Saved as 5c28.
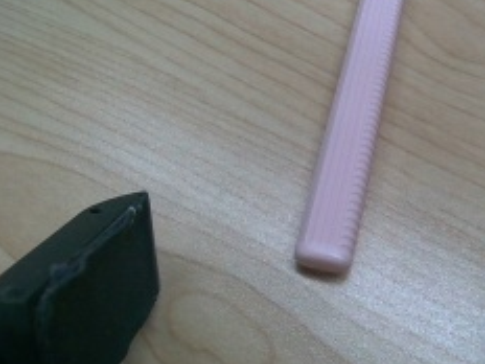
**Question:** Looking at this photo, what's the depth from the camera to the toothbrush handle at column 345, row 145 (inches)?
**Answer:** 4.3 in.

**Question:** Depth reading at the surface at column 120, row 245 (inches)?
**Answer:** 3.0 in.

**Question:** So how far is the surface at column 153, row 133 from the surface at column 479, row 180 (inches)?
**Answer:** 3.3 in.

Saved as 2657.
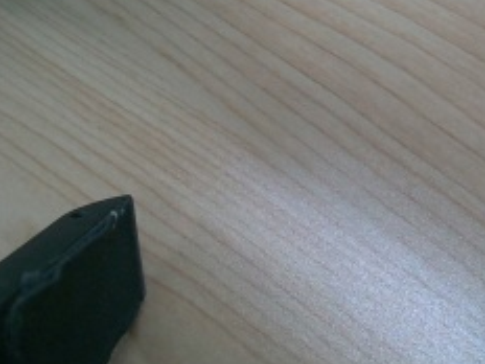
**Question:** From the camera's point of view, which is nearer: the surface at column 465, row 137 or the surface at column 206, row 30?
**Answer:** The surface at column 465, row 137.

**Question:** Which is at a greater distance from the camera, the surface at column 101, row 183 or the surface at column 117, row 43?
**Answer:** The surface at column 117, row 43.

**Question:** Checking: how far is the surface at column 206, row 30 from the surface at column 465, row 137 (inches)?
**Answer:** 3.1 in.

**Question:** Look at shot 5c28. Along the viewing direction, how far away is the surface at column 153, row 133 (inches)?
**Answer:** 4.9 in.

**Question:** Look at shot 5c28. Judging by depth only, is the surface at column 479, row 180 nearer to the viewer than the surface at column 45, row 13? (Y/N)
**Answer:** Y.

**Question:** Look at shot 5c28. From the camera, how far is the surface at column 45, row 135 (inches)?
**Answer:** 5.1 in.

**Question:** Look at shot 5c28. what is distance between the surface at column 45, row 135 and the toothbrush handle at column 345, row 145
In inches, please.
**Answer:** 3.1 in.

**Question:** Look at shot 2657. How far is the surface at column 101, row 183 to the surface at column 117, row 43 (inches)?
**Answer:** 1.8 in.

